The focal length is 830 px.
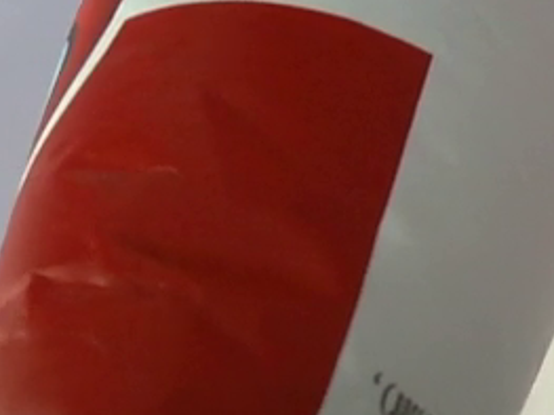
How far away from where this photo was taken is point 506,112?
0.082 meters

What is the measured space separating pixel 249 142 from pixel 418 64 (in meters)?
0.019

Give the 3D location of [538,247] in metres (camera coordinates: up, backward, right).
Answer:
(-0.004, -0.084, 0.027)

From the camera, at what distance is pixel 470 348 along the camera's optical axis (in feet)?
0.247

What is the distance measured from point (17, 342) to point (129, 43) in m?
0.031

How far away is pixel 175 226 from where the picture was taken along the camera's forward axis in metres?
0.067

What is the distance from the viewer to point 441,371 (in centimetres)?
7.2

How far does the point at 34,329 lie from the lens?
0.216ft

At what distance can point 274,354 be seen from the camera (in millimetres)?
63

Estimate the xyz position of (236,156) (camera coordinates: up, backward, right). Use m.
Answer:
(0.004, -0.070, -0.003)

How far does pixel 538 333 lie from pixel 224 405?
40mm

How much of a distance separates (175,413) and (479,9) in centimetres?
5.1

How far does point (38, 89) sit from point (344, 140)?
2.303 feet

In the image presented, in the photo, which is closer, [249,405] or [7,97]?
[249,405]

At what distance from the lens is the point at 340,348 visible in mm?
66

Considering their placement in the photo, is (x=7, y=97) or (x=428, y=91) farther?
(x=7, y=97)

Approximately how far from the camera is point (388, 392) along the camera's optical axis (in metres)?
0.068

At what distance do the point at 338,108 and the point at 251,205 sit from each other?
1.3 cm

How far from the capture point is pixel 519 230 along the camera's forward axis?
8.2 centimetres

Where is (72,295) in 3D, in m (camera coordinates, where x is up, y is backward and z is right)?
(-0.007, -0.066, -0.016)
